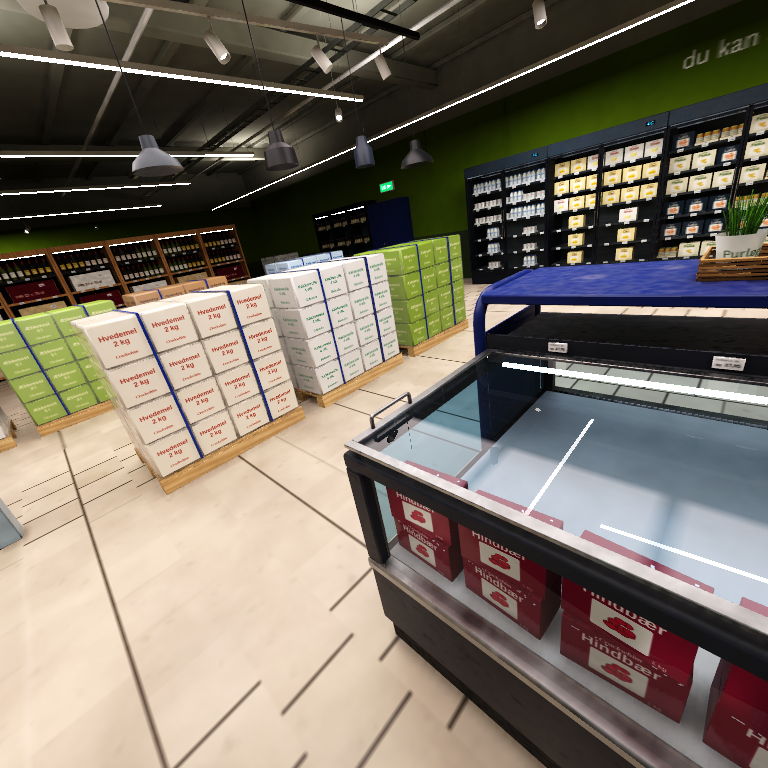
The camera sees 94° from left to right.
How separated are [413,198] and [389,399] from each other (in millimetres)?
7353

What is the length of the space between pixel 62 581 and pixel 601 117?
8596mm

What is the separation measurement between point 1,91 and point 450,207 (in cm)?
792.0

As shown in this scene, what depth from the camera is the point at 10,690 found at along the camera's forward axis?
144.9cm

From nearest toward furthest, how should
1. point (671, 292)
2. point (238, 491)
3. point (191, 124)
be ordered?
point (671, 292) → point (238, 491) → point (191, 124)

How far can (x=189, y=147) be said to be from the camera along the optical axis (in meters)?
9.149

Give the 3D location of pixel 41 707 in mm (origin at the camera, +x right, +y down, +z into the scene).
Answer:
(-1327, 1254, 1370)

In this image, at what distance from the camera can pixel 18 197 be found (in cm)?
960.5

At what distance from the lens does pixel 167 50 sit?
495.4 cm

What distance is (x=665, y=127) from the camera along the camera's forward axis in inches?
191.96

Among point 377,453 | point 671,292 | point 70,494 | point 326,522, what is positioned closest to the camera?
point 377,453

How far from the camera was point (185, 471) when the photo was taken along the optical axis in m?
2.572

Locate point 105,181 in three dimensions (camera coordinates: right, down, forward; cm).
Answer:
(-851.6, -619.2, 1080.7)

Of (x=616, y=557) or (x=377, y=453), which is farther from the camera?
(x=377, y=453)

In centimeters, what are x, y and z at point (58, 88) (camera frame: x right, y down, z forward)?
(-496.5, -450.8, 539.1)

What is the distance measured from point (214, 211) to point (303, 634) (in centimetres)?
1502.9

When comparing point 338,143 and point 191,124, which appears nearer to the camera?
point 191,124

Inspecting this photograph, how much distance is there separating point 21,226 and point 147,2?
11158 mm

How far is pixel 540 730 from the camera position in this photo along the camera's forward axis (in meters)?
0.904

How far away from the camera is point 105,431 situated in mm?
3759

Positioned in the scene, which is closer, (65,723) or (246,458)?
(65,723)

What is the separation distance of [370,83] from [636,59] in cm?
491.6

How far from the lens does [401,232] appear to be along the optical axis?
8958 mm
